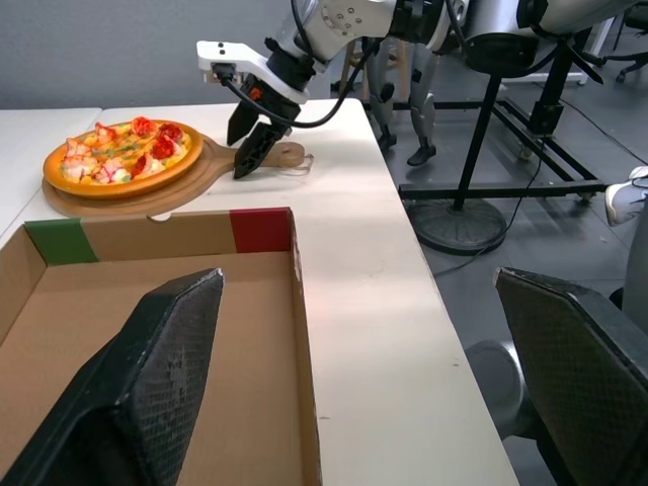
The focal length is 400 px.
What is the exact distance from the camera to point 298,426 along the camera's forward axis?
238 millimetres

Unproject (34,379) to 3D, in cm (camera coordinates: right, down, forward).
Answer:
(-19.1, 8.8, 25.8)

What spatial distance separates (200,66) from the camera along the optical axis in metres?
0.374

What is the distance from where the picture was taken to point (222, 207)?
404mm

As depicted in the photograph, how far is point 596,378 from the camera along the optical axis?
65 millimetres

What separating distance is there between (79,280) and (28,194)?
0.521 feet

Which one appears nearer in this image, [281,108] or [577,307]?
[577,307]

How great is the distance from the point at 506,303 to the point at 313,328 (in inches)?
8.10

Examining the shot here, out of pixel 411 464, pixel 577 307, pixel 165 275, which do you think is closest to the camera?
pixel 577 307

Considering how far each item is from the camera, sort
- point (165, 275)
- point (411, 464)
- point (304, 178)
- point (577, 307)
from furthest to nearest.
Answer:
point (304, 178), point (165, 275), point (411, 464), point (577, 307)

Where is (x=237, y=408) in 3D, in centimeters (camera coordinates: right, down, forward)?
(-5.5, 10.1, 24.5)

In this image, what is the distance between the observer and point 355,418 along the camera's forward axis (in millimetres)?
241

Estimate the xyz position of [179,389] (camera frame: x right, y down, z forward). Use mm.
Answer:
(-26, 26, 71)

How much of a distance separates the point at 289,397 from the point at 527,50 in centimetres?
34.4

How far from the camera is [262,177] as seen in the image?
1.476 feet

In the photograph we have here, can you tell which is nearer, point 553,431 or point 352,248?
point 553,431

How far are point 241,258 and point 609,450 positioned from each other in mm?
309

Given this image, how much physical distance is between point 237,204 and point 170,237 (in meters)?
0.092

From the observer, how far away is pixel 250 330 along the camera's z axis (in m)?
0.289

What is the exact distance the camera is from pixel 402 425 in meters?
0.241

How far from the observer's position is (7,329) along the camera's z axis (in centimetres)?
28.2

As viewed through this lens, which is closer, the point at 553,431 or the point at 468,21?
the point at 553,431

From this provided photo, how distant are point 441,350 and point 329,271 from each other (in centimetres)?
11.0
